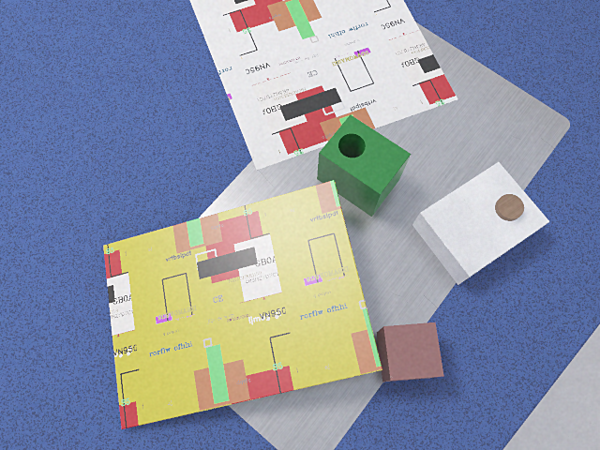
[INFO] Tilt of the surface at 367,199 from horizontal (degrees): 90
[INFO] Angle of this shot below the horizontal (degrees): 72
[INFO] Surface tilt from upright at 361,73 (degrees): 90
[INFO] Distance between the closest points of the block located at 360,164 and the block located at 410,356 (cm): 10
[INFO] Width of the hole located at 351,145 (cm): 2
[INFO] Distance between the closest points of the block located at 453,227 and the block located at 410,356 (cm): 5
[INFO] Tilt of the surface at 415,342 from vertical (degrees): 90
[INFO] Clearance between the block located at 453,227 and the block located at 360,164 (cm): 3
